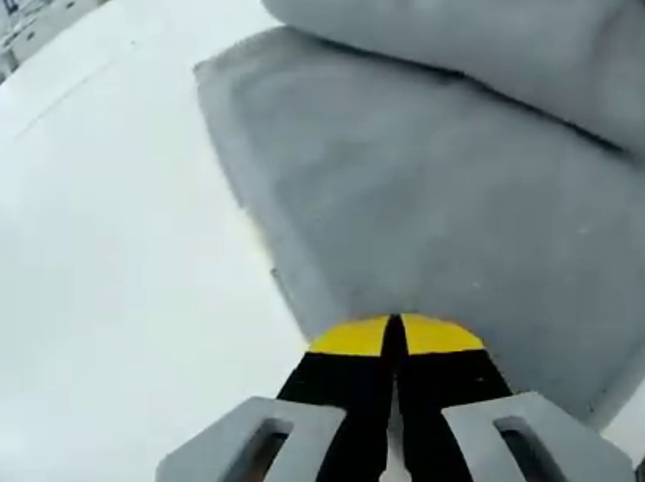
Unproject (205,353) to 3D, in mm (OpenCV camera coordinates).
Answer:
(-53, 51, 137)

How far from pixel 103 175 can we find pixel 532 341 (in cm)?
27.7

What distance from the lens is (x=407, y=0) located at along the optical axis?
0.505 feet

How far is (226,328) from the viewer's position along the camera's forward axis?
0.141 m

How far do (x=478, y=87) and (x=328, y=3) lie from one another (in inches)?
4.56

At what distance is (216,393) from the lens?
0.128 metres

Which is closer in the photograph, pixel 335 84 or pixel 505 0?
pixel 505 0

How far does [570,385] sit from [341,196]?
5.14 inches

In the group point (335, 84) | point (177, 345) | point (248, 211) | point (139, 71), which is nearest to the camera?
point (177, 345)

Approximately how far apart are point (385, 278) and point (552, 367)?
0.253 ft

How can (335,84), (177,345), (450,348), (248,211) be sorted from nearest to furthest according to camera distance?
(450,348) → (177,345) → (248,211) → (335,84)

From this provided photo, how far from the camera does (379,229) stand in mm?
144

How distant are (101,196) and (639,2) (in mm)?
359

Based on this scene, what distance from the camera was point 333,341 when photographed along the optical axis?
101mm

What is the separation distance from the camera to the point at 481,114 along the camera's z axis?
163 mm

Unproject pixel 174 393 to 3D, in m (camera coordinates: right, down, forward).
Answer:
(-0.069, 0.071, 0.130)

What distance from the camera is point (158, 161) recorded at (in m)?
0.202

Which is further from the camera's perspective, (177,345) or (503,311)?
(177,345)

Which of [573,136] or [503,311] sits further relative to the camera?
[573,136]

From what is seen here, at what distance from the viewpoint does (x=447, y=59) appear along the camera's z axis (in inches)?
6.50

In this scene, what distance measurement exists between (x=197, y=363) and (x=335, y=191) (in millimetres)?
103

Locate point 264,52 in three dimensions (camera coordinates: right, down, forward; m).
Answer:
(-0.053, -0.147, 0.236)

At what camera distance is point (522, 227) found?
127mm
